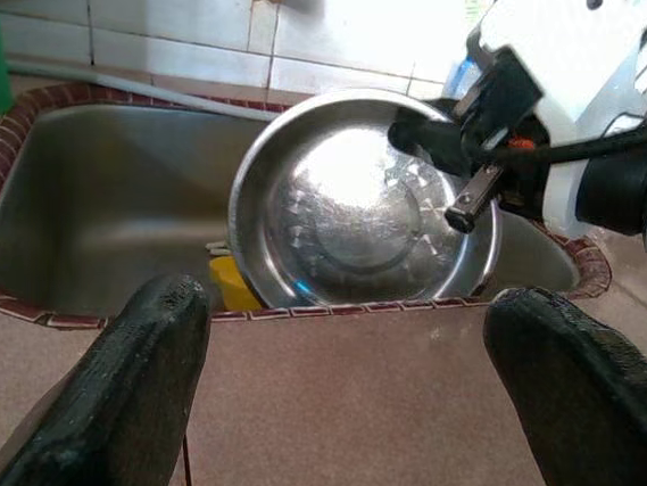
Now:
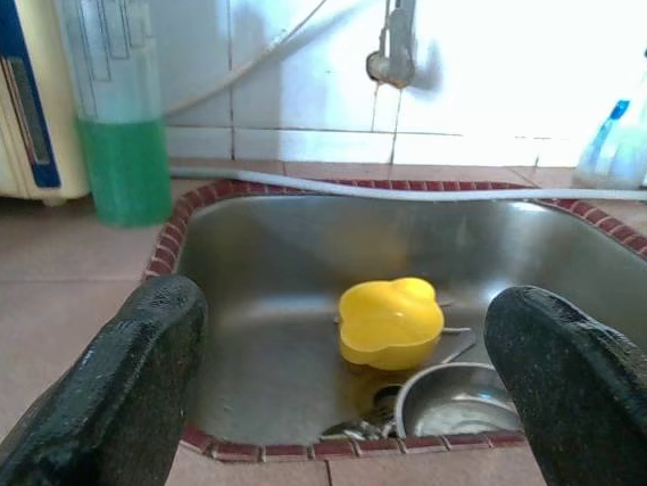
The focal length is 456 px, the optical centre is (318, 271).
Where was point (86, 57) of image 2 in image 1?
out of view
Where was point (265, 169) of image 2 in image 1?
[129, 76]
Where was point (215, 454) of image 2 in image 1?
[50, 323]
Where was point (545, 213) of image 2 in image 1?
hidden
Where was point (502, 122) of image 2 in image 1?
[376, 57]
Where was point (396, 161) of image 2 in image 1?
[272, 85]
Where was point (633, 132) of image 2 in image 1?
hidden
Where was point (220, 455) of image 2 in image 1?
[55, 324]
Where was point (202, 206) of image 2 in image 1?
[53, 108]
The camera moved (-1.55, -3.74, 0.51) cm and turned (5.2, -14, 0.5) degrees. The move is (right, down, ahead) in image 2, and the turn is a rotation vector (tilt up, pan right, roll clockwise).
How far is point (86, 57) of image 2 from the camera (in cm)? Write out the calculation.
Same point in image 1: out of view, so can't triangulate
Estimated depth ~ 29.5 cm
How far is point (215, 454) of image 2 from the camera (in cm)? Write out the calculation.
Same point in image 1: (50, 323)
Lens distortion: small
Without the rotation = (50, 323) rotated by (-5.2, 14, -0.5) degrees = (182, 360)
Disparity in y = 360 - 454 = -94 px
Pixels from centre = 360 - 271 = 89 px
Depth = (focal length * move down - pixels from centre * move ahead) / disparity = (456 * (-3.74) - 89 * 0.51) / (-94) = (-1705.44 - 45.39) / (-94) = -1750.83 / (-94) = 18.6 cm
